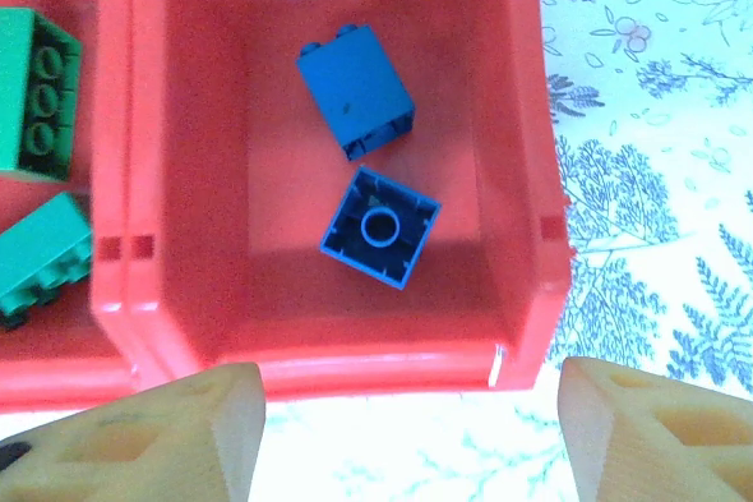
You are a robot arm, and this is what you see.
### In an unmirrored copy of the camera image, which side of the blue block seen at (364, 100) would the green lego seen at (42, 253) appear on: left or right?
left

### Suppose the green block seen at (37, 58) slid a tiny bit left within the picture. Would its on-screen distance from the blue block seen at (364, 100) grow?
yes

### Would the green block seen at (37, 58) mostly fit inside a crop of the image's left half?
yes

### Is a small rightward camera yaw a good way to centre the green lego seen at (42, 253)?
no

